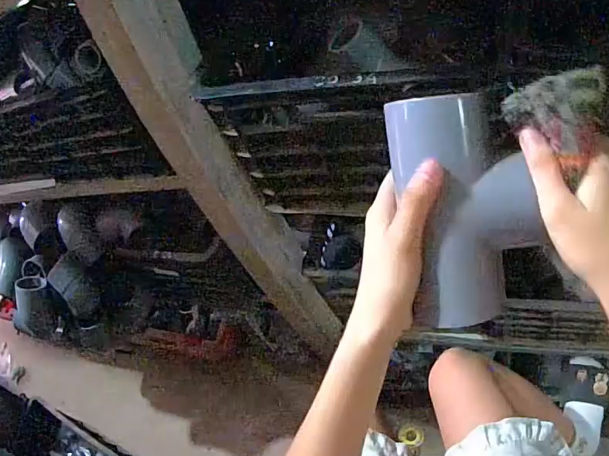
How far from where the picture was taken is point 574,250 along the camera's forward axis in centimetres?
23.1

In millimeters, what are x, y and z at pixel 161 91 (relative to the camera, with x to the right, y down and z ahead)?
(-168, -148, 505)

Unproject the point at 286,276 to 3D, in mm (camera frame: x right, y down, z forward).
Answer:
(-30, 76, 762)

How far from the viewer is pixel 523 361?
2.781ft

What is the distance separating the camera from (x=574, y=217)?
0.23 m

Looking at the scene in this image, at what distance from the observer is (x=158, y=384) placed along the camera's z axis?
4.272 ft

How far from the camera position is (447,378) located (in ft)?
1.88

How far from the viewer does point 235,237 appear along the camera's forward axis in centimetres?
72.9

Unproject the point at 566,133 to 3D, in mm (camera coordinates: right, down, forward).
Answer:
(139, -53, 226)

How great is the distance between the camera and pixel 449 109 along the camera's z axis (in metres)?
0.27

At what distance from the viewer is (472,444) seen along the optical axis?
47.4 cm

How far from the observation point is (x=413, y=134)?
0.928ft
